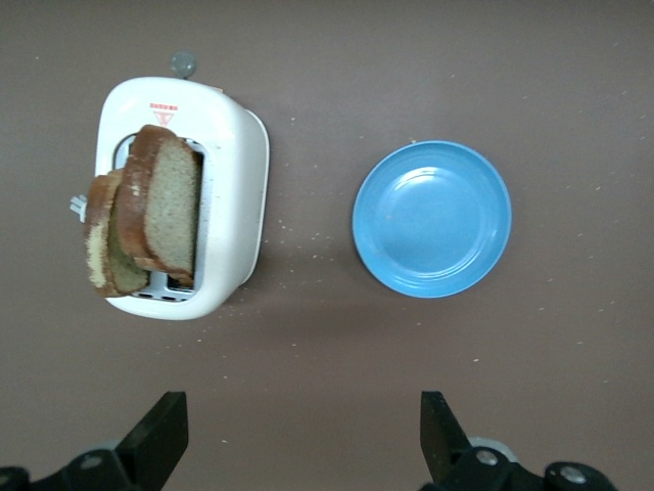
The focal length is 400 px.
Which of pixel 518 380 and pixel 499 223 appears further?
pixel 518 380

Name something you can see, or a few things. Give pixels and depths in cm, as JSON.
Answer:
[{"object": "toaster", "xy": [230, 184], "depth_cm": 35.7}]

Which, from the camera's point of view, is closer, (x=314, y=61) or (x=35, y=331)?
(x=314, y=61)

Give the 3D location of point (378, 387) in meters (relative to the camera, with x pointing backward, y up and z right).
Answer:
(-0.560, -0.194, 0.068)

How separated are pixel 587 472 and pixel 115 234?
31.3 cm

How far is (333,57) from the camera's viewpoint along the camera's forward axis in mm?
485

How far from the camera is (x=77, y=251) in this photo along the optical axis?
52.1 centimetres

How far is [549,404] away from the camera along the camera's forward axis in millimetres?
566

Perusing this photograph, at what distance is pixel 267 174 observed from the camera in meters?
0.485

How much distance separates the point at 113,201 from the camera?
292 millimetres

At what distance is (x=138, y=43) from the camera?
480 mm

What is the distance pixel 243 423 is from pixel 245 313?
0.167m

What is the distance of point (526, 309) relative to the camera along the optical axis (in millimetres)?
542

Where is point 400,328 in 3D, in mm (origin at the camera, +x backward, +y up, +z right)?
(-546, -109, 96)

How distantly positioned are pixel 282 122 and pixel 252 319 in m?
0.263

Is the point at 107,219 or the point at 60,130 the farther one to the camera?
the point at 60,130

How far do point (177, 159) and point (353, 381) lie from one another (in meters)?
0.386

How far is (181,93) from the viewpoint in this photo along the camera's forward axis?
13.45 inches
